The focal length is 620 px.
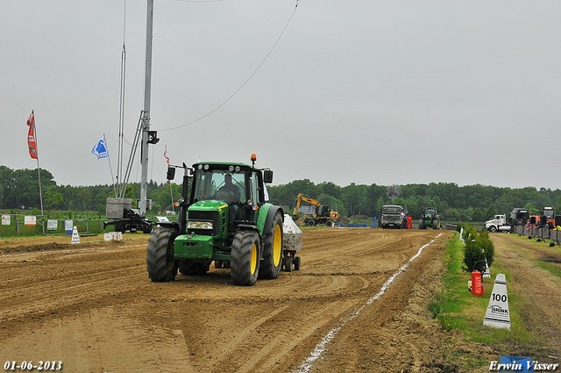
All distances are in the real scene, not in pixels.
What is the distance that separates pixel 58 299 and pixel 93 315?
1687 mm

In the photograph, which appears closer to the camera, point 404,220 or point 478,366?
point 478,366

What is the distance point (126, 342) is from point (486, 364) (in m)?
4.22

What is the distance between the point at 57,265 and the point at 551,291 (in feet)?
41.3

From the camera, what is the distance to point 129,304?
1009 centimetres

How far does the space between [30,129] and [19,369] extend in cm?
3087

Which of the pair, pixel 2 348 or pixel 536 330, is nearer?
pixel 2 348

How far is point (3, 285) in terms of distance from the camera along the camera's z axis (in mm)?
12078

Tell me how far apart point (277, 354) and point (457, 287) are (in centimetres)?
920

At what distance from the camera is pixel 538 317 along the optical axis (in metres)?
10.9

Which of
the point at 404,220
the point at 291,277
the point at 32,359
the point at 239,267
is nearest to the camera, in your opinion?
the point at 32,359

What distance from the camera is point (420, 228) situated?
230ft

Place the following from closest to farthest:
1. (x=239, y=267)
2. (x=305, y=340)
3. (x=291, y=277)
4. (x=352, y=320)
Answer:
(x=305, y=340) → (x=352, y=320) → (x=239, y=267) → (x=291, y=277)

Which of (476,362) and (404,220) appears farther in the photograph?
(404,220)

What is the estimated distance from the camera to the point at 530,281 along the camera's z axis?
16953 mm

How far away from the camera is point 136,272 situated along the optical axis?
1535 cm

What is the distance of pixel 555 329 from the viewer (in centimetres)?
972

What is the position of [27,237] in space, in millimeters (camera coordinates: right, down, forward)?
(-12091, 2431, 29547)

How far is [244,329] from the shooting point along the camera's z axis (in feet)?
27.8

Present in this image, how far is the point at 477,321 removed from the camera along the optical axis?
1027 cm

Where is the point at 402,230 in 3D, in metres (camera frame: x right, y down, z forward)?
(11.40, 4.09, 57.62)

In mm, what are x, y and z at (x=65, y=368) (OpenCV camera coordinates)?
(-2137, 1802, 6137)

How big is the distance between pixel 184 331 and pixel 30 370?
2.42m
